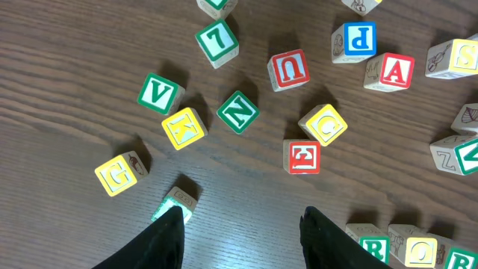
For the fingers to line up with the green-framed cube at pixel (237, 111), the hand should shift 2mm left.
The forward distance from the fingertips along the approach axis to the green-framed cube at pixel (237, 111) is 137mm.
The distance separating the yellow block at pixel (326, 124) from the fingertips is 157mm.
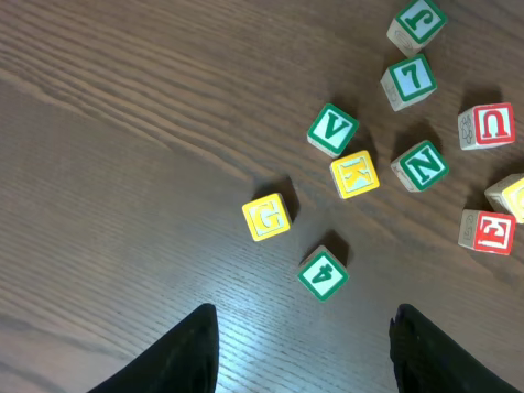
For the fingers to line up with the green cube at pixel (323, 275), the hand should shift 17mm right.
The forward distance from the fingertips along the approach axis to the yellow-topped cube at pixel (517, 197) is 172mm.
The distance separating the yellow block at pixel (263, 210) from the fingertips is 184mm.
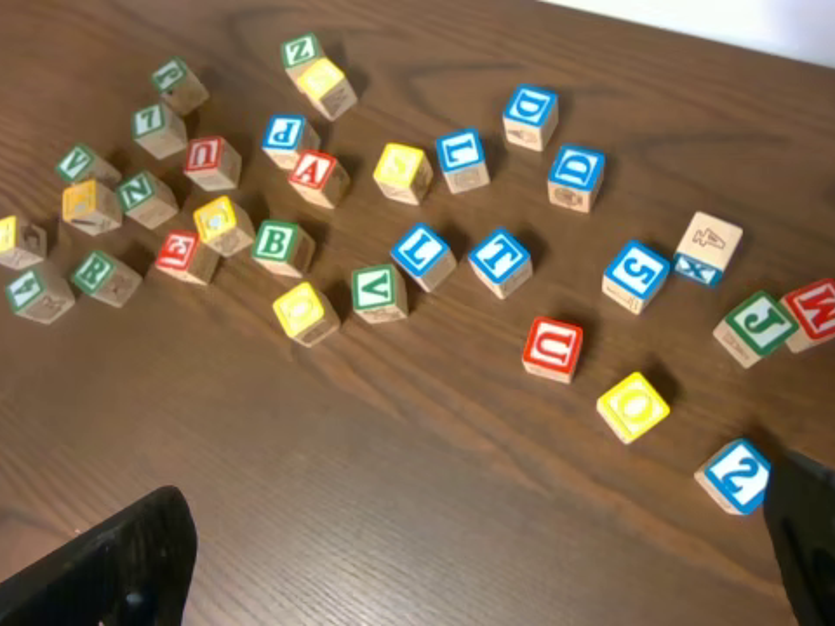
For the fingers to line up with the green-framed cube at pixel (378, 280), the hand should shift 56mm left.
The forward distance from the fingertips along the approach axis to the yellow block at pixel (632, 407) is 199mm.
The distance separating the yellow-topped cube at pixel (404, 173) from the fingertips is 335mm.
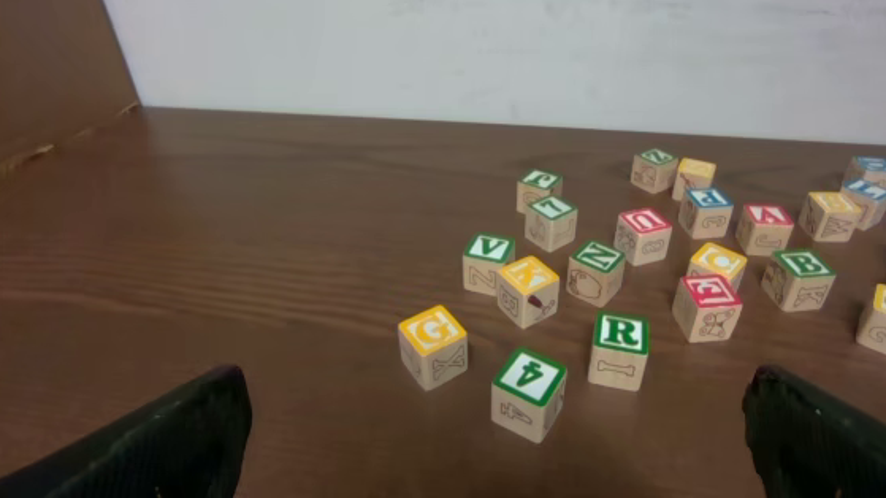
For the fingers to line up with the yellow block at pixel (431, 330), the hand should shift 34mm left.
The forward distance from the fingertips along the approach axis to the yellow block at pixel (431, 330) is 162mm.
